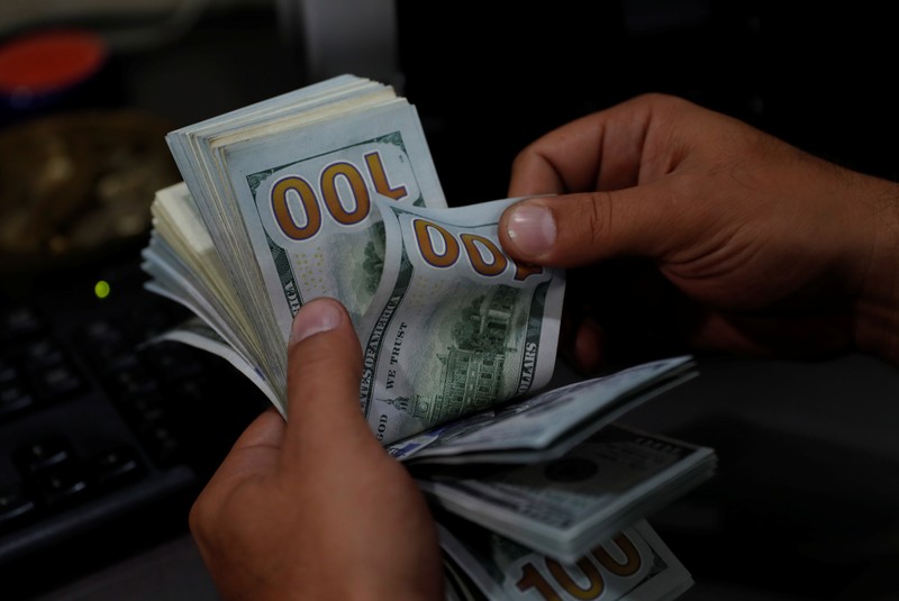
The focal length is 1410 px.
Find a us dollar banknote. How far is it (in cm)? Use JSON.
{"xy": [451, 319], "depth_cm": 45.3}
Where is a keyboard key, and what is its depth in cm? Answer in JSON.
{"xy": [43, 454], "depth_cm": 47.3}
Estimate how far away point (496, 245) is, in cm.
45.3
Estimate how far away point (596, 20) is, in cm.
57.5
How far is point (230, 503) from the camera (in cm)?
40.8
